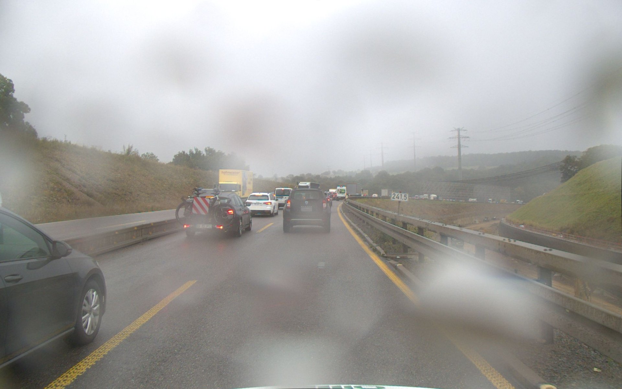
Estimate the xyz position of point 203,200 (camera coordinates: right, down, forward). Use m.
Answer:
(-3.41, 0.25, 15.92)

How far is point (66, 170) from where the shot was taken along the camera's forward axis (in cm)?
4846

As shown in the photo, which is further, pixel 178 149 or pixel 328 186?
pixel 328 186

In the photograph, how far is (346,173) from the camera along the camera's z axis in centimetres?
1606

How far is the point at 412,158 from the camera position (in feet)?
52.1

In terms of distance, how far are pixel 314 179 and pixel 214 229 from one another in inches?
183

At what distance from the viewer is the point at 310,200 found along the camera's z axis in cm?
1904

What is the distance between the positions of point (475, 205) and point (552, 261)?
1081cm

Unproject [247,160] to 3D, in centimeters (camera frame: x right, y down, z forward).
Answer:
(-212, -91, 1607)

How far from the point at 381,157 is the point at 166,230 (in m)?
6.80

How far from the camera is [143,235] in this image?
15460 millimetres

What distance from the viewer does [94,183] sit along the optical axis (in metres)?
50.0

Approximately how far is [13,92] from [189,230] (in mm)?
77779

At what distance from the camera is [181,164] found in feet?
51.8

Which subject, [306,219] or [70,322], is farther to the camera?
[306,219]

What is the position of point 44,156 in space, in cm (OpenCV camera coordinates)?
(-2502, -303, 4823)

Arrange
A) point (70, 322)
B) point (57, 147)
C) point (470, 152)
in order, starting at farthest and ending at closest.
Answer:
point (57, 147) > point (470, 152) > point (70, 322)

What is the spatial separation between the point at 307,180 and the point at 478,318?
1327 cm

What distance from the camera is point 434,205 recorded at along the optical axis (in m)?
15.8

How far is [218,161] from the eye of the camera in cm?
1626

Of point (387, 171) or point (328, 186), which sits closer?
point (387, 171)

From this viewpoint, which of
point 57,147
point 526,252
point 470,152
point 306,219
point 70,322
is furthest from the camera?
point 57,147

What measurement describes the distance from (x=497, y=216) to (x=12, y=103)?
80.0 m
